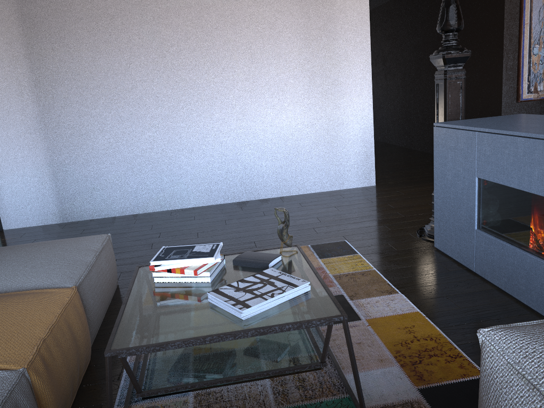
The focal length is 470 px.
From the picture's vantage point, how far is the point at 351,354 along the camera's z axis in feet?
5.01

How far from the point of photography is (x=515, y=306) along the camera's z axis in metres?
2.31

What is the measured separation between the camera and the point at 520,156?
2195mm

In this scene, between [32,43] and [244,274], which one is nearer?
[244,274]

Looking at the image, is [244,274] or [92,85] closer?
[244,274]

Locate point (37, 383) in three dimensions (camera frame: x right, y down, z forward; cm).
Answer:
(-75, 56, 150)

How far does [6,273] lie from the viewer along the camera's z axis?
2271 millimetres

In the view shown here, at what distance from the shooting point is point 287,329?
4.97 ft

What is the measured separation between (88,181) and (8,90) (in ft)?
3.68

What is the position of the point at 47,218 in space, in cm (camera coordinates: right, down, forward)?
(-230, 11, 482)

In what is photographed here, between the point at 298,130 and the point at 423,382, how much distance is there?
11.7 feet

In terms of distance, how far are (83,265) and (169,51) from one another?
9.49 feet

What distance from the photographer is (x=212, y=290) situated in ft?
5.64

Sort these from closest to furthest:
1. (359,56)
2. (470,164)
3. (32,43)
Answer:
1. (470,164)
2. (32,43)
3. (359,56)

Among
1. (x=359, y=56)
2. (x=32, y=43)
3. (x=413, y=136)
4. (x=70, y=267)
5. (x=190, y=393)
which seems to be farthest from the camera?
(x=413, y=136)

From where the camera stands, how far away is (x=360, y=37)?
4885 mm

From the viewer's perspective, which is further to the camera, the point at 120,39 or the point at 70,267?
the point at 120,39

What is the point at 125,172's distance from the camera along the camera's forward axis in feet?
15.9

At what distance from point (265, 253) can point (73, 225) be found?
326 cm

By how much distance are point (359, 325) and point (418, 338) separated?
28cm

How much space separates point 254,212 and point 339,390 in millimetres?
2887

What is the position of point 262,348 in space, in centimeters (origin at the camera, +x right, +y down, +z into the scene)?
(-4, 53, 177)

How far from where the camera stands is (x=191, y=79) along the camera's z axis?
4.73 m
